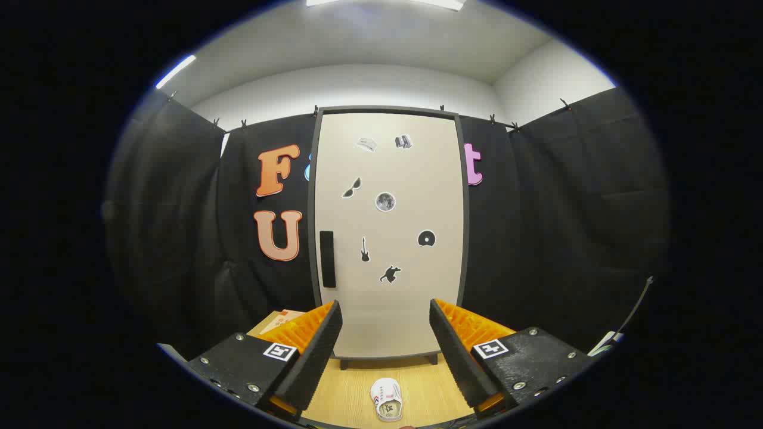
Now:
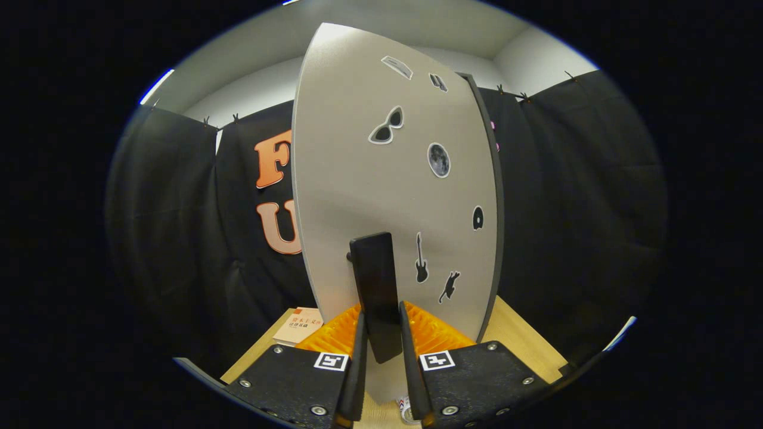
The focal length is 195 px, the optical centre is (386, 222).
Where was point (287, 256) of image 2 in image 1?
[277, 262]
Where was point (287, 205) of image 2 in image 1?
[283, 215]
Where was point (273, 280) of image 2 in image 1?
[261, 282]
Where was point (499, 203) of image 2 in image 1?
[465, 227]
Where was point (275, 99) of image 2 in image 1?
[281, 111]
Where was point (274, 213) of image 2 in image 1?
[270, 221]
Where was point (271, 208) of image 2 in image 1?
[268, 216]
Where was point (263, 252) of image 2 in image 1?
[255, 256]
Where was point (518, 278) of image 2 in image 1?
[490, 296]
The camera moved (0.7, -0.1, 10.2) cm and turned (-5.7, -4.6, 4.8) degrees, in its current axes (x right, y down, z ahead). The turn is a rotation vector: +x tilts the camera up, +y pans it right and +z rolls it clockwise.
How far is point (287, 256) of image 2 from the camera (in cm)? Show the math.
In image 1: (277, 262)
Lens distortion: too large to triangulate
Estimated depth ≈ 83.0 cm
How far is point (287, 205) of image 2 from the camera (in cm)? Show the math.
In image 1: (283, 215)
Lens distortion: too large to triangulate
Estimated depth ≈ 81.8 cm
